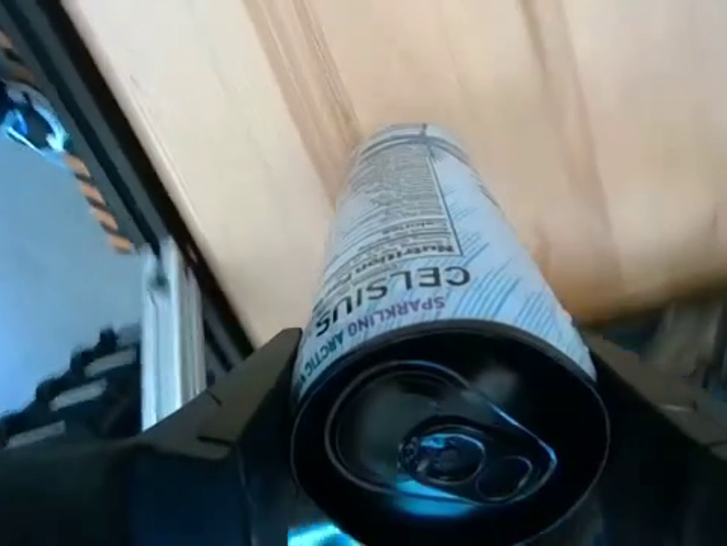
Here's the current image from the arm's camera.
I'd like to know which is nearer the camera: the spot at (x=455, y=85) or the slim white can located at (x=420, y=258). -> the slim white can located at (x=420, y=258)
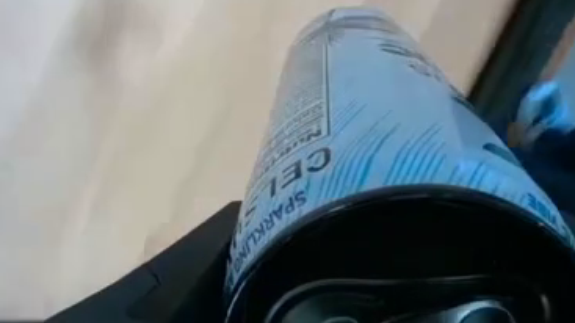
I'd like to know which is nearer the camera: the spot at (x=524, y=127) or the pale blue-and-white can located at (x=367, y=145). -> the pale blue-and-white can located at (x=367, y=145)
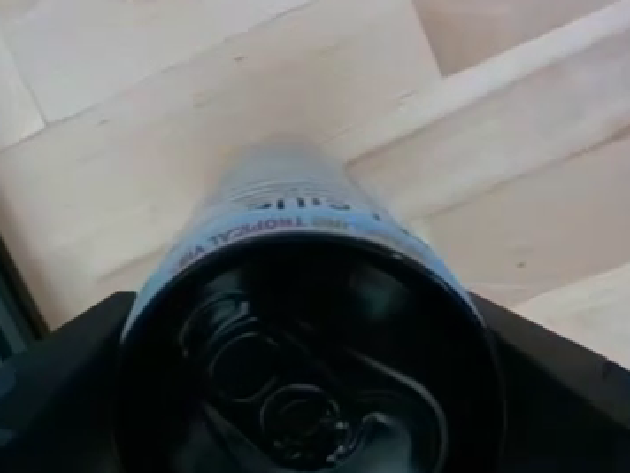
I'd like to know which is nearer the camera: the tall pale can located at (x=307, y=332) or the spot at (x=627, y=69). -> the tall pale can located at (x=307, y=332)
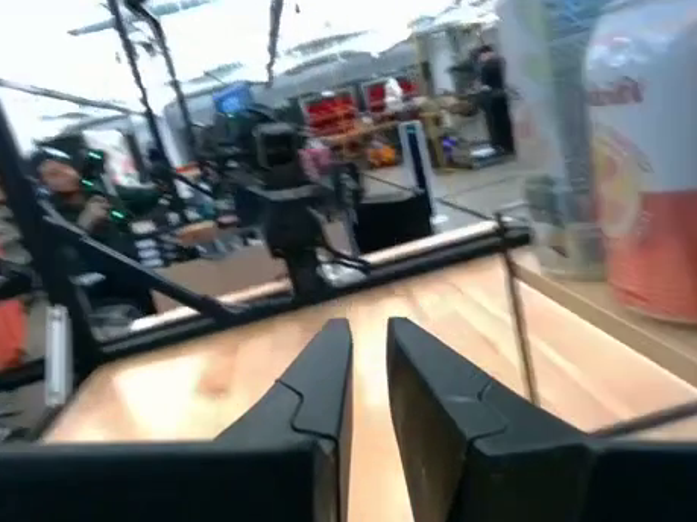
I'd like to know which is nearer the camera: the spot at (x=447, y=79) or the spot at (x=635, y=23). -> the spot at (x=635, y=23)
